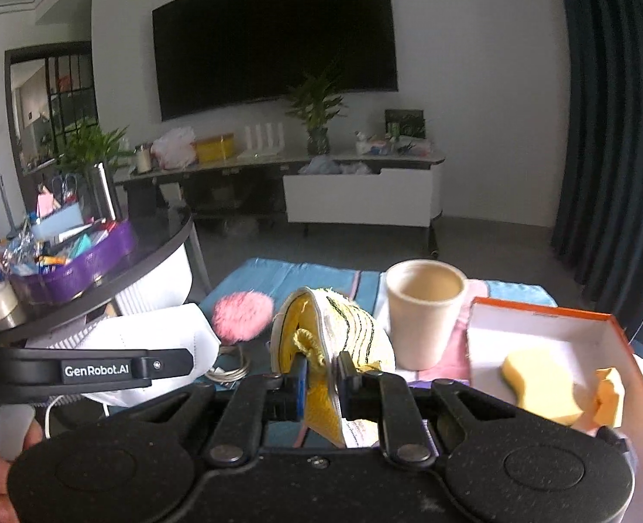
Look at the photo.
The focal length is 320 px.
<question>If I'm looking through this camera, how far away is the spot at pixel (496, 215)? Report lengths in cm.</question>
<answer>148.0 centimeters</answer>
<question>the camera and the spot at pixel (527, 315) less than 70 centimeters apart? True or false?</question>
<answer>true</answer>
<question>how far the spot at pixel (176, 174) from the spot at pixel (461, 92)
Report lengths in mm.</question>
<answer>1416 millimeters</answer>
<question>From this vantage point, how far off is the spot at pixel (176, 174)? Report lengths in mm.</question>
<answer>1432 millimeters</answer>
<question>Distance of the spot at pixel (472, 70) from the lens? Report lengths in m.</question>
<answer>1.175 meters</answer>
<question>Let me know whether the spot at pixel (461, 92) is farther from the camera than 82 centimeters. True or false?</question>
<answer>true</answer>
